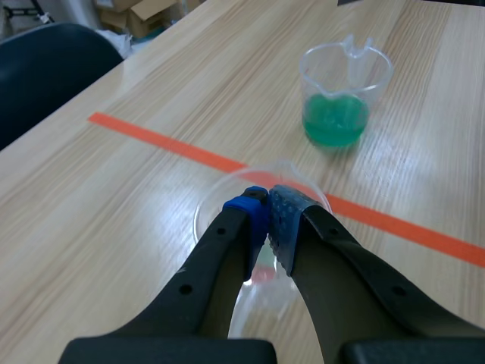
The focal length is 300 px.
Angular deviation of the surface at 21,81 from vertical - 32°
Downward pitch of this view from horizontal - 51°
